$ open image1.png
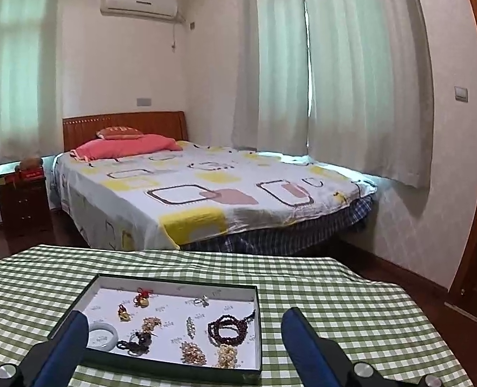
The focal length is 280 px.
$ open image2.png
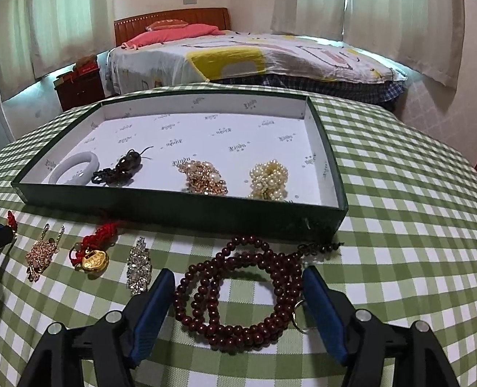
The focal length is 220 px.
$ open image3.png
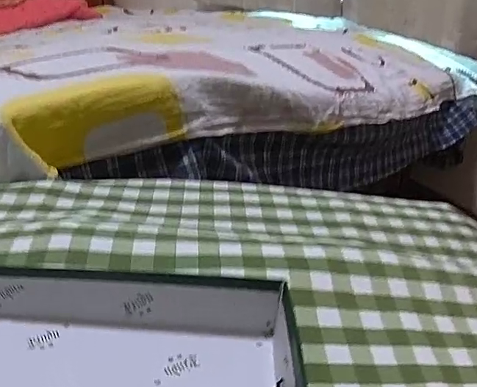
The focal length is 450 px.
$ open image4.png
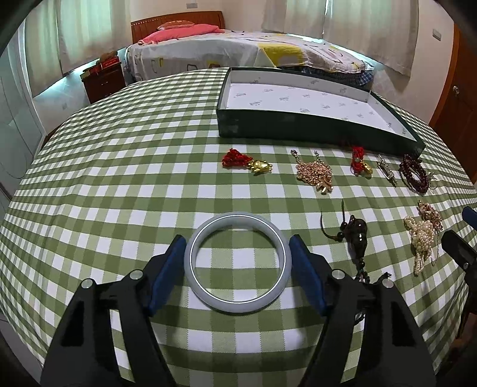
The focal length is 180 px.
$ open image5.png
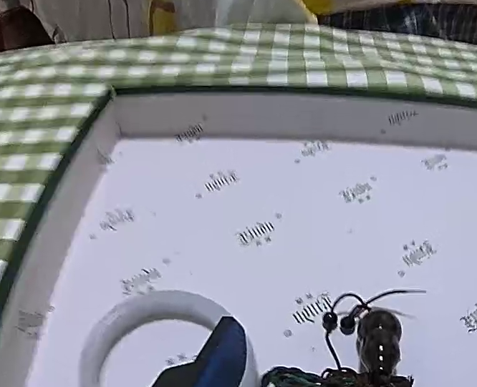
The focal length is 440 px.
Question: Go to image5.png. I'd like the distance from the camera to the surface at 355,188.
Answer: Maybe 9.0 in.

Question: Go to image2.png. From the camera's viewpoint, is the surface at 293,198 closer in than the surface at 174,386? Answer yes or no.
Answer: no

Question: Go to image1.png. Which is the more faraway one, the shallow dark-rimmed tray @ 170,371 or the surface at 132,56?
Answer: Farther: the surface at 132,56

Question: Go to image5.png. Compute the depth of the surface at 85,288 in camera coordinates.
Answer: Close to 7.5 in.

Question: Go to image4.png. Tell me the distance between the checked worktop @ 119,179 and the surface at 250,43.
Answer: I get 22.2 in.

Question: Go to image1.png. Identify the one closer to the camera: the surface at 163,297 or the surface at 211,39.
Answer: The surface at 163,297 is closer to the camera.

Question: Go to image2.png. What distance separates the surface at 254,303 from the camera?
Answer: It's roughly 4.5 in from the lens.

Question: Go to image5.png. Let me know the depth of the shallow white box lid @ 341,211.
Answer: Roughly 8.6 in.

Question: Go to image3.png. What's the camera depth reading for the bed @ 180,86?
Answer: 21.7 in from the camera.

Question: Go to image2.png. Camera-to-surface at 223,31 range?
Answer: Looks like 79.1 in.

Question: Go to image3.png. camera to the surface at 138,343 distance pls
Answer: About 8.7 in from the camera.

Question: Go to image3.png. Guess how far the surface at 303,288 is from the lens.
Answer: Approximately 10.9 in.

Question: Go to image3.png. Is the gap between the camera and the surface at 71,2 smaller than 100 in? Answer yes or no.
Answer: yes

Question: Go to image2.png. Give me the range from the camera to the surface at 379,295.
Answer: Approximately 4.4 in.

